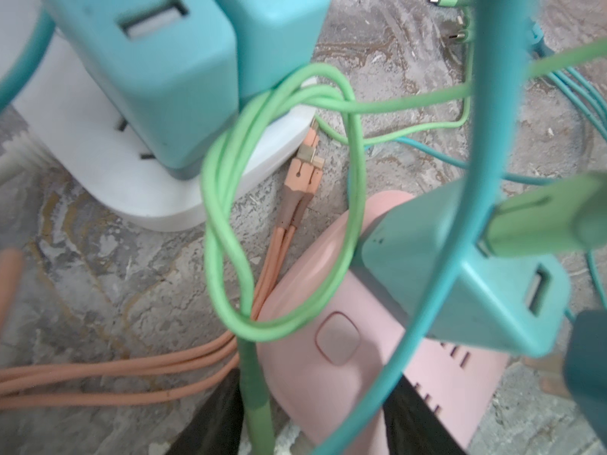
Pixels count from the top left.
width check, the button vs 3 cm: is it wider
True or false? false
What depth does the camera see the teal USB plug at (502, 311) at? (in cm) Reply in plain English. 6 cm, roughly.
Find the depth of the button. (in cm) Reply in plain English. Close to 9 cm.
